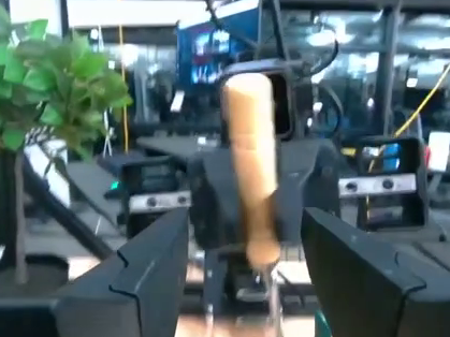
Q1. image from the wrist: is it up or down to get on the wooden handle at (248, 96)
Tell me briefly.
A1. Go up.

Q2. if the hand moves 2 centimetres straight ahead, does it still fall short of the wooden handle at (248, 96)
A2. yes

